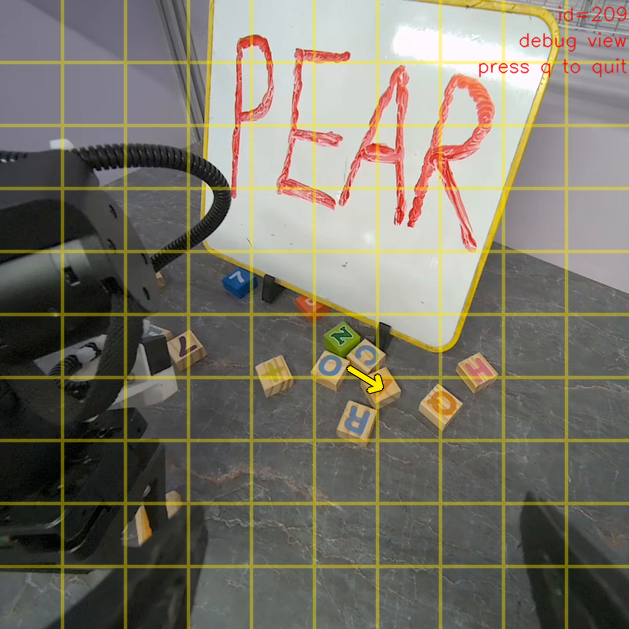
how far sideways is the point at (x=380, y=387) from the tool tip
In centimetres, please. 1.7 cm to the right.
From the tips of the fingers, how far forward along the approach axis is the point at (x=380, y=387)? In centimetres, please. Approx. 23.3 cm.
